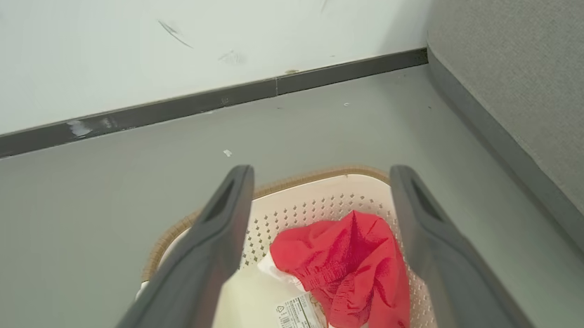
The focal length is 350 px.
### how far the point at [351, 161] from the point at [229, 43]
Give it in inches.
Measured in 3D, the distance from the point at [351, 161] to the point at [229, 43] is 11.4 inches.

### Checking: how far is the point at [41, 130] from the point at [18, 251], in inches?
Taking depth into account, the point at [41, 130] and the point at [18, 251] are 8.2 inches apart.

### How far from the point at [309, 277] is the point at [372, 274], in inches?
The segment joining the point at [372, 274] and the point at [309, 277] has a length of 3.3 inches.

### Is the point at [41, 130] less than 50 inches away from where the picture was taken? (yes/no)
Yes.

